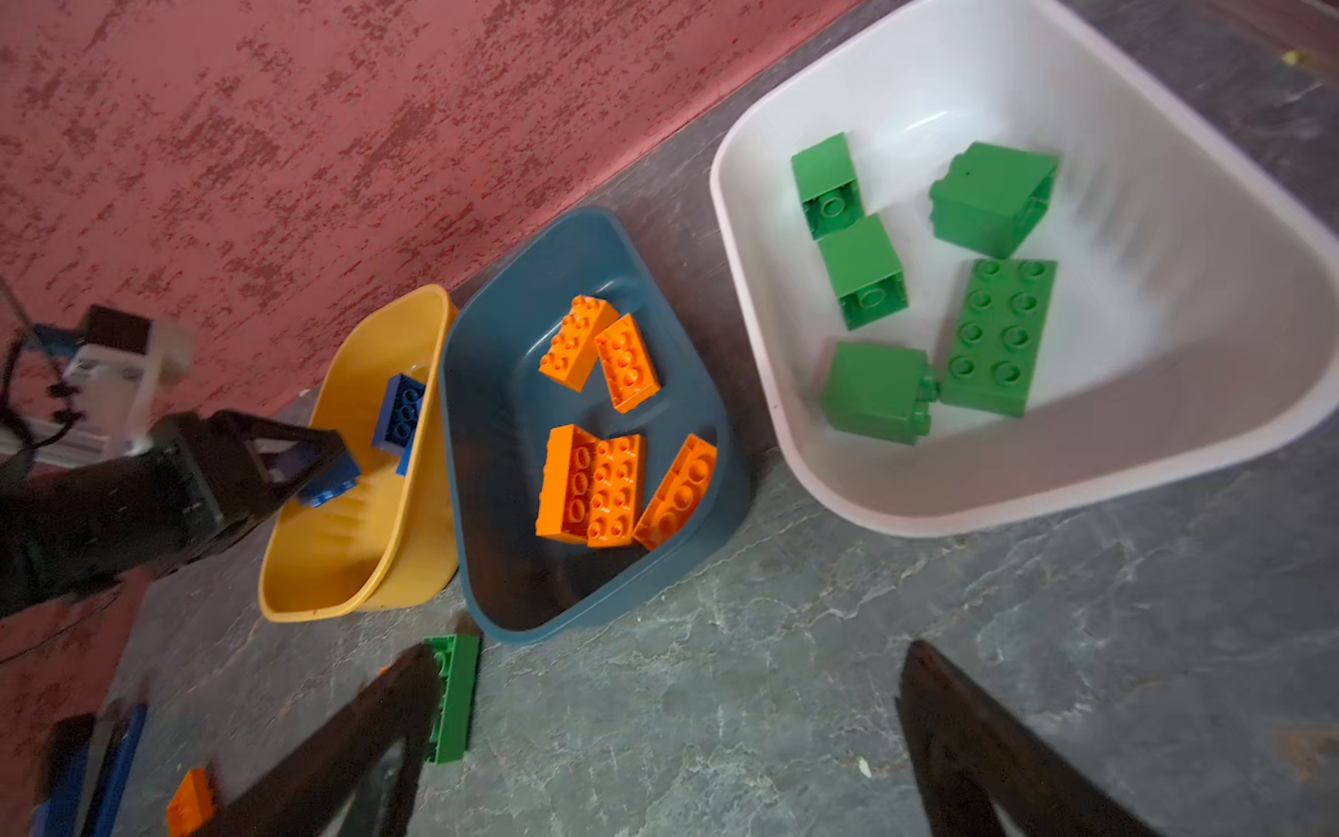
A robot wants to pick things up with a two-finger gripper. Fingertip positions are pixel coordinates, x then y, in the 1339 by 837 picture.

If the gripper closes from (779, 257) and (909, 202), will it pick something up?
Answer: No

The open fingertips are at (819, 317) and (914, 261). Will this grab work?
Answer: Yes

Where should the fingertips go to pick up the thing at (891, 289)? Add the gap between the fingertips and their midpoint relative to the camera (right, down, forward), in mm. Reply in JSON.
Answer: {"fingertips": [[816, 305], [916, 261]], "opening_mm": 54, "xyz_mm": [111, -63, 259]}

